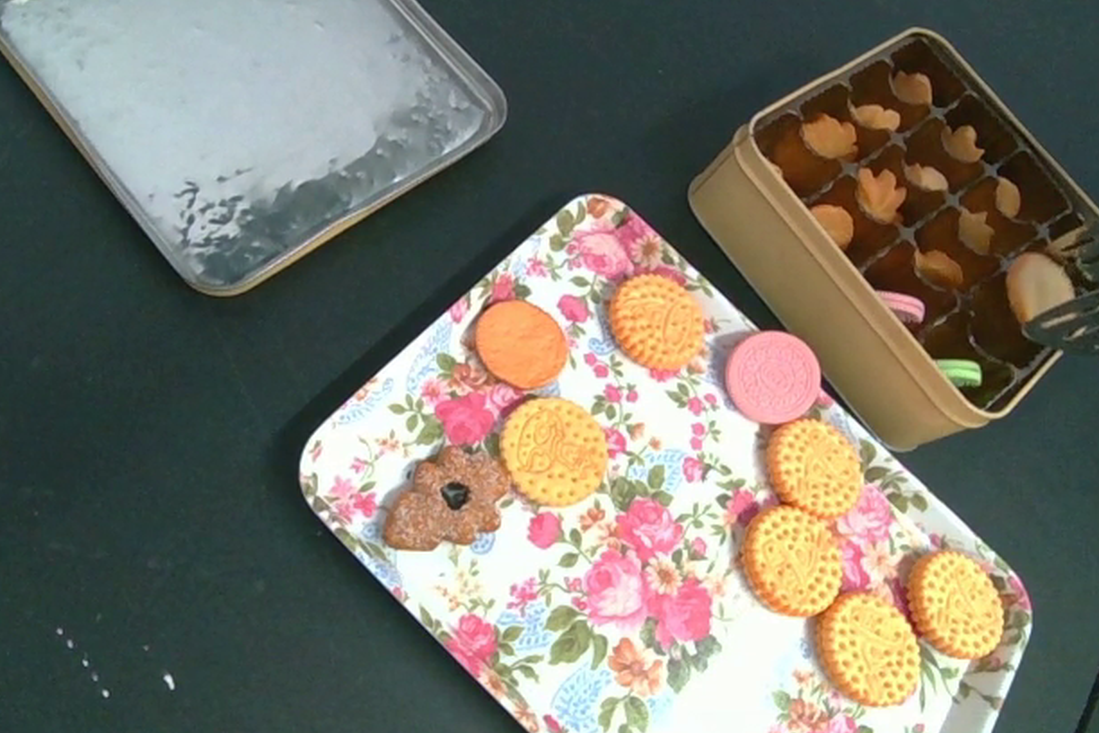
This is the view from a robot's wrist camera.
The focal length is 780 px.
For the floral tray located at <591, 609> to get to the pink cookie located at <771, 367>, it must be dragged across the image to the right.
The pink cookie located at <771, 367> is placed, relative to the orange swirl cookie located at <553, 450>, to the right in this shot.
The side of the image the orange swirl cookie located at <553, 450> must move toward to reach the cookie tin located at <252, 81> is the left.
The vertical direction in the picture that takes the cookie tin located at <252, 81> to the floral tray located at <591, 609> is down.
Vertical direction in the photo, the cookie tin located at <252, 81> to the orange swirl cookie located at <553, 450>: down.
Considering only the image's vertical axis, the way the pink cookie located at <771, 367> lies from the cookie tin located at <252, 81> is down.
